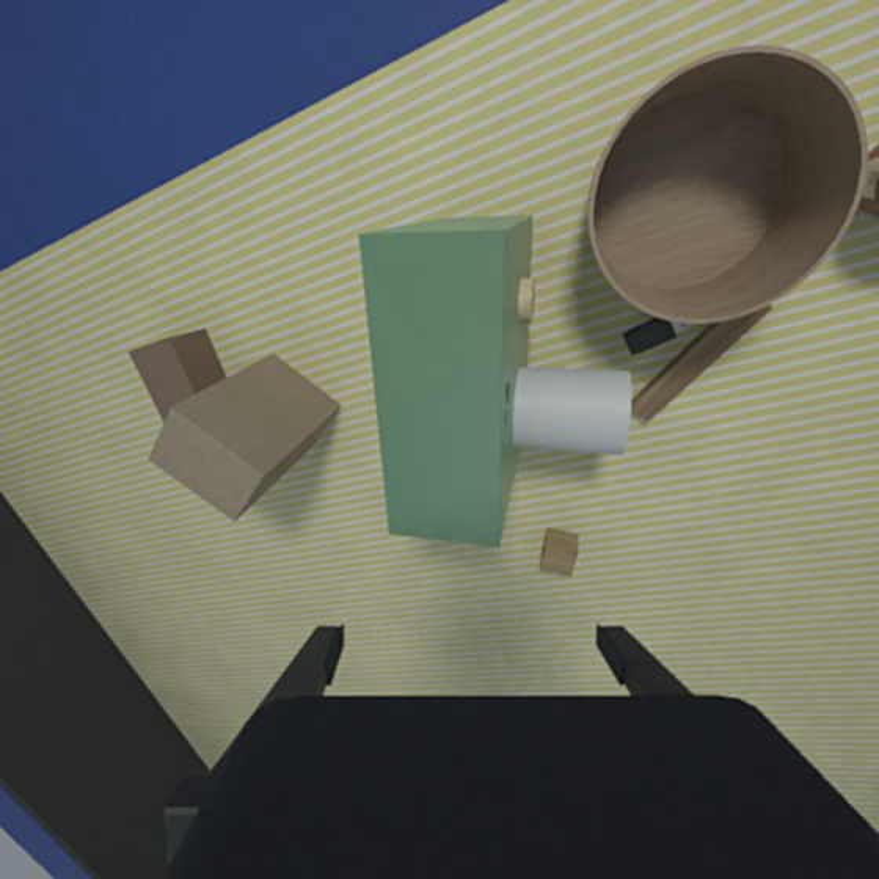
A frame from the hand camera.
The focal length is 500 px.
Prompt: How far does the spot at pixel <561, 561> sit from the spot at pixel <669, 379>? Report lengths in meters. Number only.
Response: 0.170

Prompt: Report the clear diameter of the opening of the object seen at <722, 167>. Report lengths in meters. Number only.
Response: 0.110

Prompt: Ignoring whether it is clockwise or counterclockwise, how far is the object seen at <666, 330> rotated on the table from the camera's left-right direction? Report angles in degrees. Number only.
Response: 30

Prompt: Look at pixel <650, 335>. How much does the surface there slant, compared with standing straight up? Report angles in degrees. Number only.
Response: 90

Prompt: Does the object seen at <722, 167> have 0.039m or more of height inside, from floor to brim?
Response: yes

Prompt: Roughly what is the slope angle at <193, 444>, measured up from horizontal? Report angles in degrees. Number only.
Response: 0

